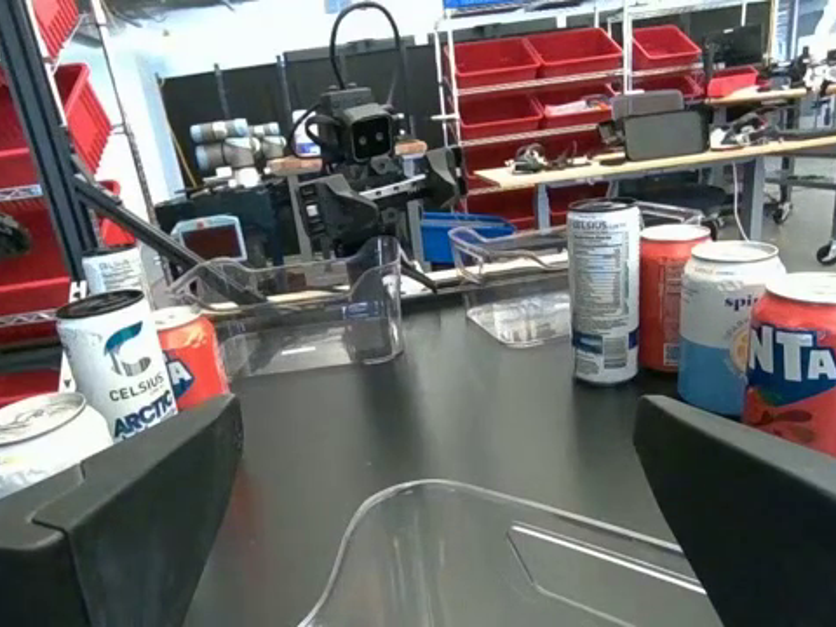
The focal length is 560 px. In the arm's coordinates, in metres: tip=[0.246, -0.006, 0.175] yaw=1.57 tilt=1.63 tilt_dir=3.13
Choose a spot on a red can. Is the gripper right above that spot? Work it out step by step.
Red can: pixel (821, 333)
Spot straight below the gripper: below the image
Offset right in the image ≈ 0.212 m
Offset up in the image ≈ 0.182 m
Image right, in the arm's axes = (cos(yaw), sin(yaw)) = (cos(1.57), sin(1.57)) = (0.001, 1.000)
Image up, in the arm's axes = (-sin(yaw), cos(yaw)) = (-1.000, 0.001)
Move = offset right × image right + offset up × image up = 0.212 × (0.001, 1.000) + 0.182 × (-1.000, 0.001) = (-0.182, 0.212) m
New position = tip + move = (0.246, -0.006) + (-0.182, 0.212) = (0.064, 0.206) m
Distance to move = √((-0.182)² + 0.212²) = 0.279 m
Lined up (within 0.02 m)? 0.279 ≥ 0.02, so no
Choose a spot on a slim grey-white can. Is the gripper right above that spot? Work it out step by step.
Slim grey-white can: pixel (103, 324)
Spot straight below the gripper: below the image
Offset right in the image ≈ -0.193 m
Offset up in the image ≈ 0.232 m
Image right, in the arm's axes = (cos(yaw), sin(yaw)) = (cos(1.57), sin(1.57)) = (0.001, 1.000)
Image up, in the arm's axes = (-sin(yaw), cos(yaw)) = (-1.000, 0.001)
Move = offset right × image right + offset up × image up = -0.193 × (0.001, 1.000) + 0.232 × (-1.000, 0.001) = (-0.232, -0.193) m
New position = tip + move = (0.246, -0.006) + (-0.232, -0.193) = (0.014, -0.199) m
Distance to move = √((-0.232)² + (-0.193)²) = 0.302 m
Lined up (within 0.02 m)? 0.302 ≥ 0.02, so no
